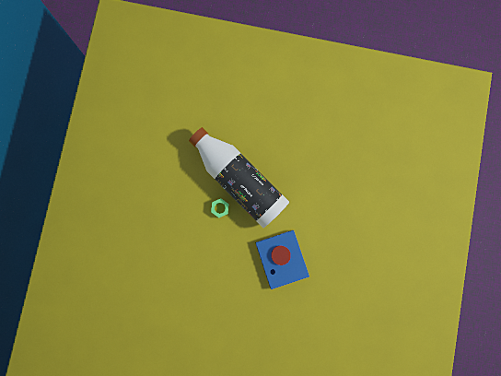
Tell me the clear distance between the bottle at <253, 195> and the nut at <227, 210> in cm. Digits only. 1.3
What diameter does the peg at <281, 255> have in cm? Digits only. 2.9
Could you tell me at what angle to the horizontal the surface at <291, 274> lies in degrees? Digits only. 0
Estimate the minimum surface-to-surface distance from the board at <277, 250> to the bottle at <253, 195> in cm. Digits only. 1.9
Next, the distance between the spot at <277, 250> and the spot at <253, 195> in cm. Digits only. 9.4
